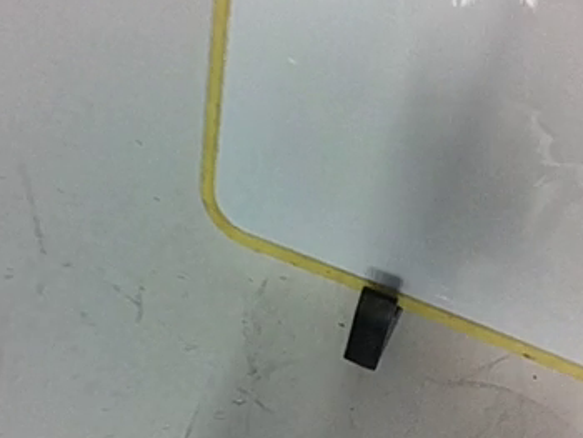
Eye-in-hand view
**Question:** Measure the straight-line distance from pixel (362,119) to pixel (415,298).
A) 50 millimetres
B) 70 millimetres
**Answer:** B

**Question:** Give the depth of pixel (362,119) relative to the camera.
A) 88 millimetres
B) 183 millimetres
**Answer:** B

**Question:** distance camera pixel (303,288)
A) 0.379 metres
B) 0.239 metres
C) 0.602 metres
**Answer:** B

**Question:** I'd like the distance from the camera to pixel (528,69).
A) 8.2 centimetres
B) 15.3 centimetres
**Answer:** B

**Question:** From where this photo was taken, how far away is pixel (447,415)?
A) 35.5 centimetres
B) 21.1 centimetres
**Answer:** B

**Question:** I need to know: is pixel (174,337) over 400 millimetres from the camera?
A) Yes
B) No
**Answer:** B

